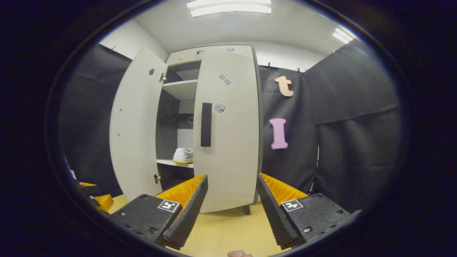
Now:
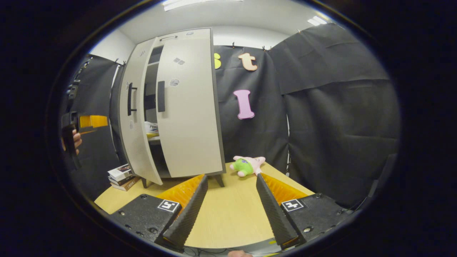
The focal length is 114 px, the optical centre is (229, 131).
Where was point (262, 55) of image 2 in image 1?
[297, 78]
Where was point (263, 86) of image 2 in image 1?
[298, 115]
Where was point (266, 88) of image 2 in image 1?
[301, 116]
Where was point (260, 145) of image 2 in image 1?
[288, 175]
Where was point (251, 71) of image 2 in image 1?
[287, 97]
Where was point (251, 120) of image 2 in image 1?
[284, 151]
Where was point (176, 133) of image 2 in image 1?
[214, 167]
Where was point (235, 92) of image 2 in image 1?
[270, 121]
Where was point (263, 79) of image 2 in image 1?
[299, 107]
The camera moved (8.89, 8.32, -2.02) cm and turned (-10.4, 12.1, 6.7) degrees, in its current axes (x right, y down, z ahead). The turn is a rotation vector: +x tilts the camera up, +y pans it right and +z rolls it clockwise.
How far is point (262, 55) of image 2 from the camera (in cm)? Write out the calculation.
In image 1: (297, 78)
Lens distortion: too large to triangulate
Depth ≈ 103.0 cm
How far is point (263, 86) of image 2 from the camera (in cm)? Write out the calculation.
In image 1: (298, 115)
Lens distortion: too large to triangulate
Depth ≈ 105.2 cm
